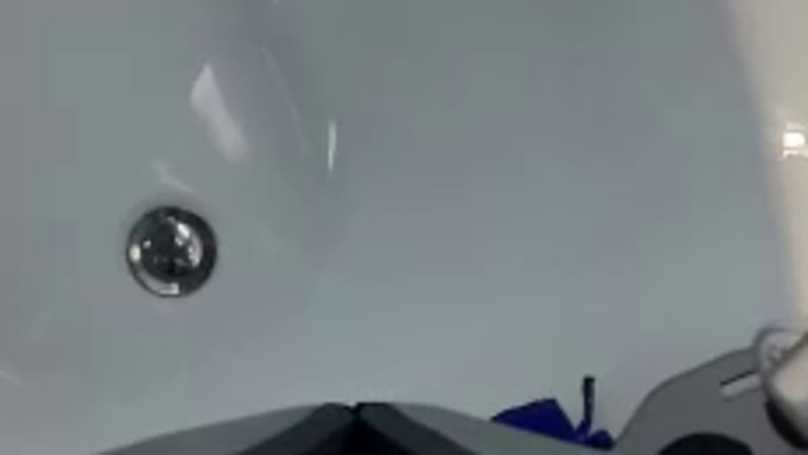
> To pick up the drain at [162, 250], how wide is it across, in inches? Roughly is fine. Format: JSON
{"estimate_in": 3}
